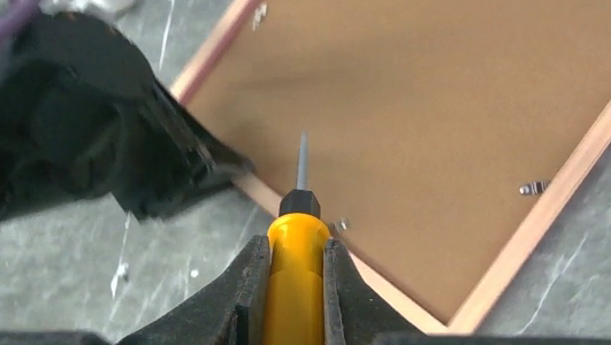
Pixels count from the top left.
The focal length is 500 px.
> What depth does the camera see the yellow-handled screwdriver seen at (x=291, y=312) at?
11.2 cm
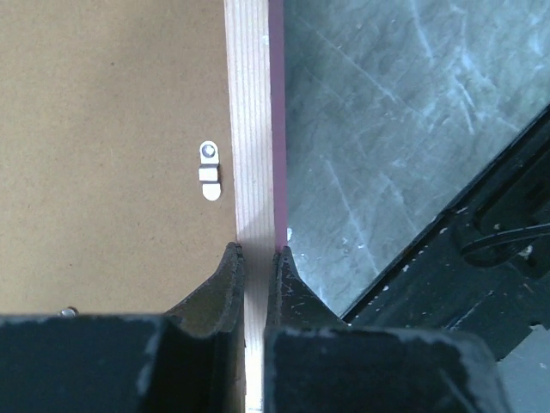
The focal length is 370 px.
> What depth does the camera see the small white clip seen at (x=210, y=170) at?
16.5 cm
